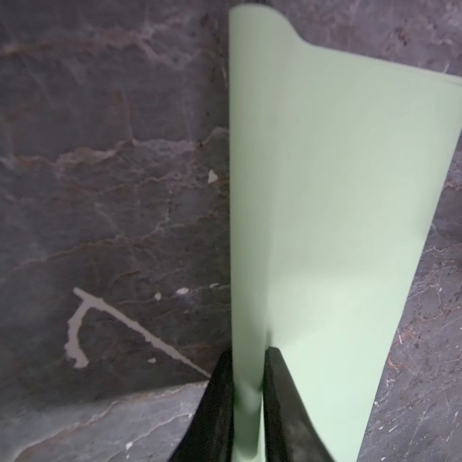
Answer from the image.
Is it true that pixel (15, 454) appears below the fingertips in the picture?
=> Yes.
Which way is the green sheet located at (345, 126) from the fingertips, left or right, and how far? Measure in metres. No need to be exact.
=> 0.03 m to the right.
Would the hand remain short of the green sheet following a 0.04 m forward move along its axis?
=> No.
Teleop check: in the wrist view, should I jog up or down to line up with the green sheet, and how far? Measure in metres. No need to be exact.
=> Target offset 0.08 m up.
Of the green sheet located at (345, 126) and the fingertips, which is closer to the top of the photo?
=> The green sheet located at (345, 126) is closer to the top edge than the fingertips.
